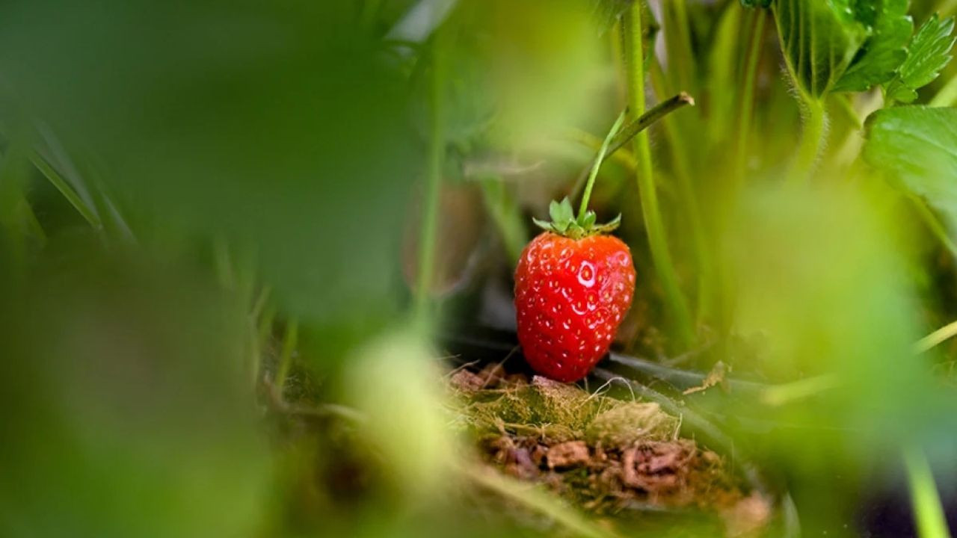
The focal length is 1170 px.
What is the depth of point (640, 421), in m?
0.26
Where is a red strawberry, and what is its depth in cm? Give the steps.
Position in the image: (570, 293)
Endpoints: (557, 379), (584, 214)
Size in pixels = √((584 - 557)² + (379 - 214)²) = 167 px
Actual size ≈ 4.2 cm
Depth = focal length · actual size / size in pixels = 1170 · 4.2 / 167 = 29.4 cm
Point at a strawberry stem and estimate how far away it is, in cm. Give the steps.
Position in the image: (598, 164)
Endpoints: (578, 220), (622, 111)
Size in pixels = √((622 - 578)² + (220 - 111)²) = 118 px
Actual size ≈ 2.8 cm
Depth = focal length · actual size / size in pixels = 1170 · 2.8 / 118 = 27.8 cm
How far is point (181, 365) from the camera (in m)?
0.19
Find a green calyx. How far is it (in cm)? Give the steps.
Position in the image: (573, 222)
Endpoints: (532, 218), (616, 227)
Size in pixels = √((616 - 532)² + (227 - 218)²) = 84 px
Actual size ≈ 2.1 cm
Depth = focal length · actual size / size in pixels = 1170 · 2.1 / 84 = 29.2 cm
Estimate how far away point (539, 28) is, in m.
0.21
